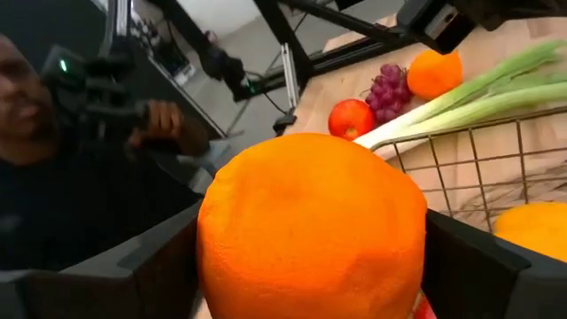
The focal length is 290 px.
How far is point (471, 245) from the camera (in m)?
0.070
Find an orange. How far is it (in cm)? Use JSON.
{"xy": [312, 221], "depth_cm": 7.3}
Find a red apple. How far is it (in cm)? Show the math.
Location: (351, 118)
Opposite edges: (329, 129), (370, 109)
Size in the image = √((370 − 329)² + (129 − 109)²) = 46 px
Physical size ≈ 6.9 cm
Depth = focal length × physical size / size in the image = 290 × 6.9 / 46 = 43.5 cm
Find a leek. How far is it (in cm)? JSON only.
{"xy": [538, 56], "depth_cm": 36.3}
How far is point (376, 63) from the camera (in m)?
0.610
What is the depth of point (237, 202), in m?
0.078
